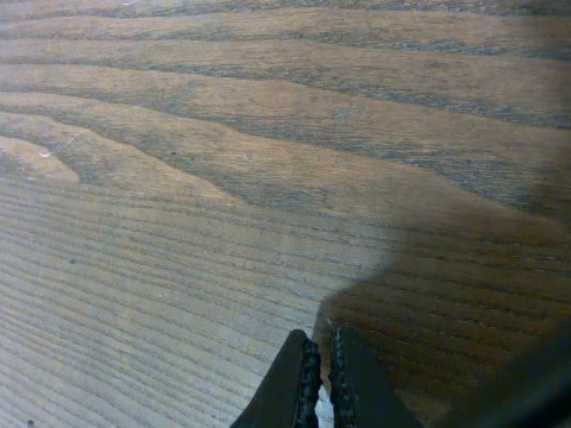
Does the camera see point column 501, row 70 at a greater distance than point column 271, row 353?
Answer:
nope
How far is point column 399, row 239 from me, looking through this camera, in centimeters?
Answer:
~9.2cm
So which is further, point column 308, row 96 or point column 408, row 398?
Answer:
point column 308, row 96
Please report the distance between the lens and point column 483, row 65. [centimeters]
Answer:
~8.6cm
